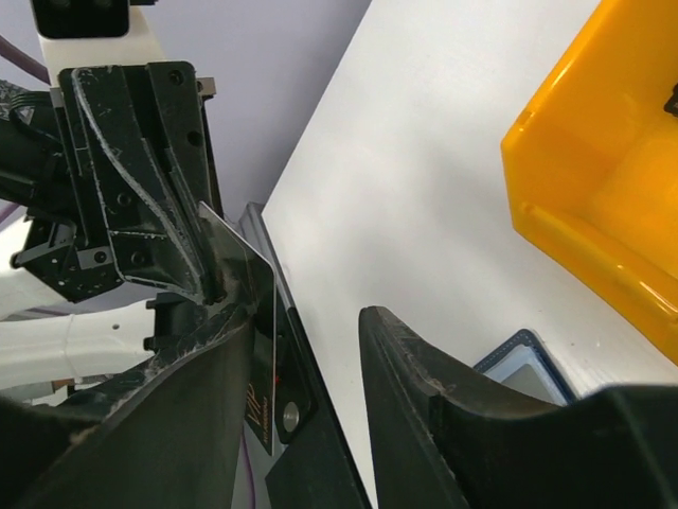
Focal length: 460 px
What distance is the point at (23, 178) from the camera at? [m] about 0.267 metres
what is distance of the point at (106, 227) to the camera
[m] about 0.230 metres
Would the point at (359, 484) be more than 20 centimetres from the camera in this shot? yes
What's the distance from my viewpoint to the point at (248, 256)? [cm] about 15.2 centimetres
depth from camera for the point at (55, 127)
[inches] about 10.3 inches
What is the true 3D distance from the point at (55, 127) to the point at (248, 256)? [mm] about 192 millimetres
